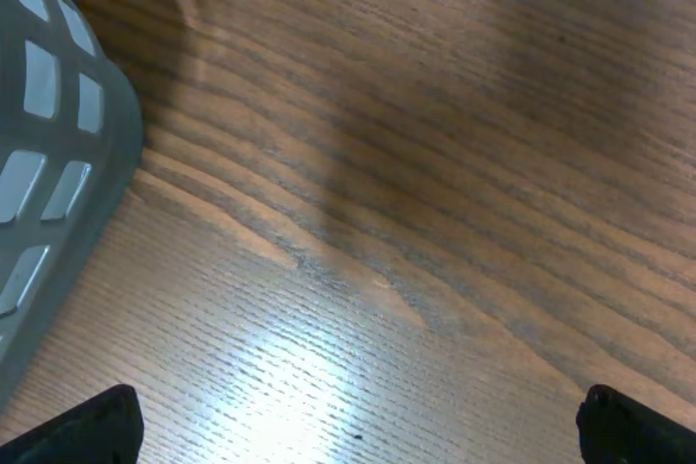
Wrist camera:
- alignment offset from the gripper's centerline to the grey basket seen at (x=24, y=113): left: 88 millimeters, then up: 53 millimeters
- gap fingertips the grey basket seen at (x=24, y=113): 115 millimeters
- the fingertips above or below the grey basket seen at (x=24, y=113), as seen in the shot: below
